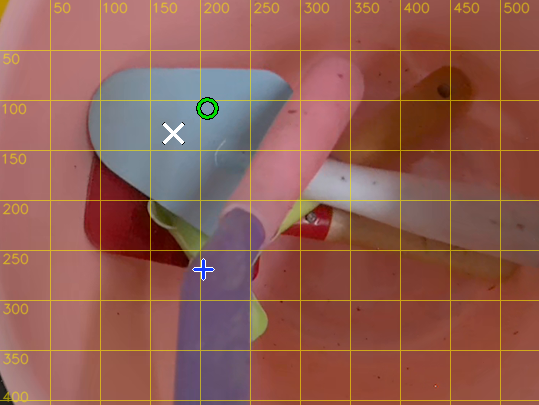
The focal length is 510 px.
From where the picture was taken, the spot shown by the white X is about 218 mm away.
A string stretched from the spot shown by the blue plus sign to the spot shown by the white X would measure 114 mm.
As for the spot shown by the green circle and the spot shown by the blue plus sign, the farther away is the spot shown by the green circle.
